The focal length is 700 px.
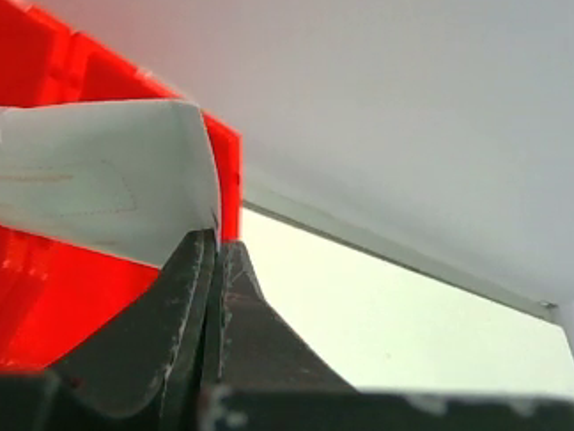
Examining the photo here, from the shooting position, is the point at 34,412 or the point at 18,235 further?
the point at 18,235

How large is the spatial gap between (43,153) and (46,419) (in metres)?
0.128

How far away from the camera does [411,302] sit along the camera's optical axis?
0.664 m

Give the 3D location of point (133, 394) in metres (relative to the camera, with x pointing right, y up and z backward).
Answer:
(-0.015, -0.018, -0.070)

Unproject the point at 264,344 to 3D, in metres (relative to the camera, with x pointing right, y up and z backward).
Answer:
(-0.003, -0.016, -0.088)

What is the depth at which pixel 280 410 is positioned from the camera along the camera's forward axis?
0.109 feet

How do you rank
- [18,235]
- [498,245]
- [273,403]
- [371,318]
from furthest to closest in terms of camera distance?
[498,245] > [371,318] > [18,235] > [273,403]

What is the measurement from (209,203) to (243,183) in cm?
40.4

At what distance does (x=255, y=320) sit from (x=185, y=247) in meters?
0.041

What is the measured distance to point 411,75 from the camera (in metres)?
0.465

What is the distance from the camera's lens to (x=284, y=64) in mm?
439

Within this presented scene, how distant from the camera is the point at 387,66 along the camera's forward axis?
454mm

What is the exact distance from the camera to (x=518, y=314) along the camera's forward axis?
0.852m

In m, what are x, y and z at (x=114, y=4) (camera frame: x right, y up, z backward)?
(-0.095, 0.116, -0.372)

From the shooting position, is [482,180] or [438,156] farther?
[482,180]

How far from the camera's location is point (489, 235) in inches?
28.77

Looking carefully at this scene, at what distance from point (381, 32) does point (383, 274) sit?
28.0 centimetres

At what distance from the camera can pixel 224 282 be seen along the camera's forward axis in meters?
0.113

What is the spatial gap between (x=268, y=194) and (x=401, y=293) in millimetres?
171

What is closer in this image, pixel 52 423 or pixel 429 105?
pixel 52 423

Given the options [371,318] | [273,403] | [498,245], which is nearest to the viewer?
[273,403]

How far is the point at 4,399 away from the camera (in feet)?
0.107

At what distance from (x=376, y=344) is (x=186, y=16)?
1.062 ft
